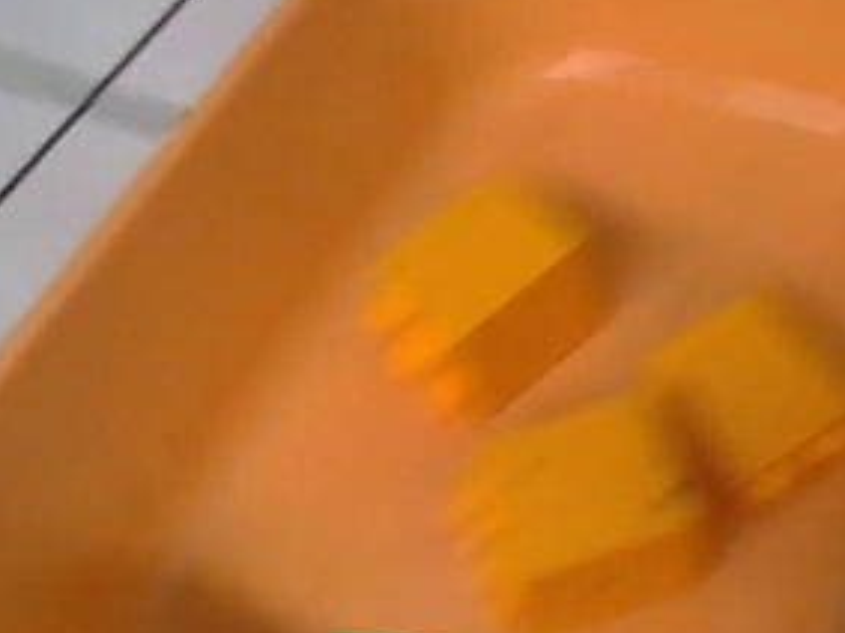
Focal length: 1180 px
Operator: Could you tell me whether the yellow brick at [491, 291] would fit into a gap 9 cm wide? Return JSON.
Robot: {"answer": true}
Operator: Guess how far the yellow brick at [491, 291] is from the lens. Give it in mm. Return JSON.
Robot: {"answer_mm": 252}
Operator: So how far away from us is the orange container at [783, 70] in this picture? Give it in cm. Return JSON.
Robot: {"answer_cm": 30}
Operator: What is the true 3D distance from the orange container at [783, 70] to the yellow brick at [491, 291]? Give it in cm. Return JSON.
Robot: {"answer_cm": 10}
